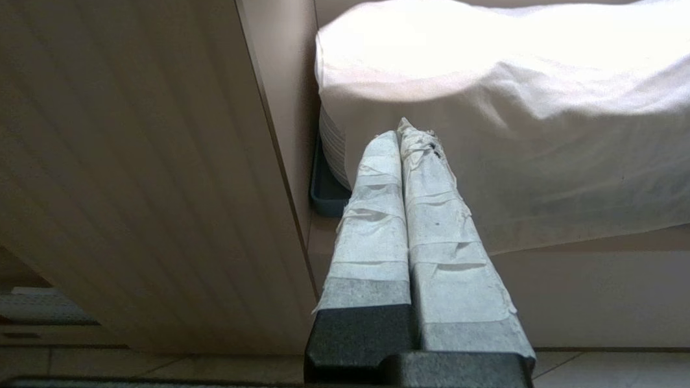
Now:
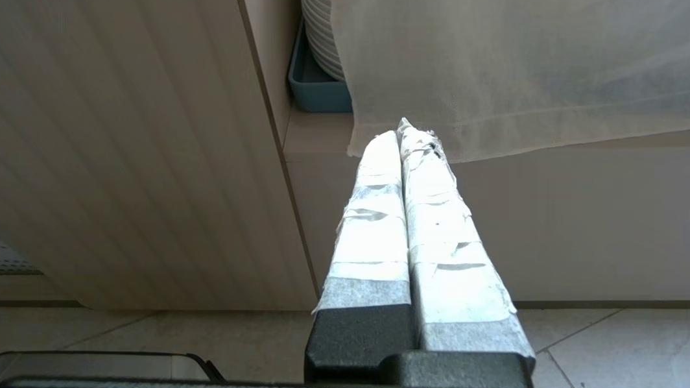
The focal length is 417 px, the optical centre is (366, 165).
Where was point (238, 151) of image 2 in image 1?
[275, 255]
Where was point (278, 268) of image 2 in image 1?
[299, 326]
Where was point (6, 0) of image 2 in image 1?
[126, 178]
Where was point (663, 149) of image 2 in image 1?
[596, 252]
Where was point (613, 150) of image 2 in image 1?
[558, 252]
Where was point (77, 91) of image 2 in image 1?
[162, 222]
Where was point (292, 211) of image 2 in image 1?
[313, 290]
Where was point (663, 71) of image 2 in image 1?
[595, 194]
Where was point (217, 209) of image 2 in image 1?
[254, 288]
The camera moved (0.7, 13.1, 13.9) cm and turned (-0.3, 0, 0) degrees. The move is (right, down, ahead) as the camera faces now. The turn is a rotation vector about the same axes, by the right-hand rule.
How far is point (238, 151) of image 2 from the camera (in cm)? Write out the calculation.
Match in image 1: (275, 255)
Lens distortion: small
With the camera's turn undone = (275, 255) rotated by (0.3, 0, 0) degrees = (275, 253)
Shift in y = 253 - 151 = 102 px
Pixels from centre = 253 - 165 = 88 px
Depth = (focal length × move down - pixels from centre × move ahead) / shift = (417 × 13.1 - 88 × 13.9) / 102 = (5462.7 - 1223.2) / 102 = 4239.5 / 102 = 41.6 cm
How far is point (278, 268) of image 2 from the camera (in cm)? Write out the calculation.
Match in image 1: (299, 326)
Lens distortion: small
With the camera's turn undone = (299, 326) rotated by (0.3, 0, 0) degrees = (299, 323)
Shift in y = 323 - 268 = 55 px
Pixels from centre = 323 - 165 = 158 px
Depth = (focal length × move down - pixels from centre × move ahead) / shift = (417 × 13.1 - 158 × 13.9) / 55 = (5462.7 - 2196.2) / 55 = 3266.5 / 55 = 59.4 cm
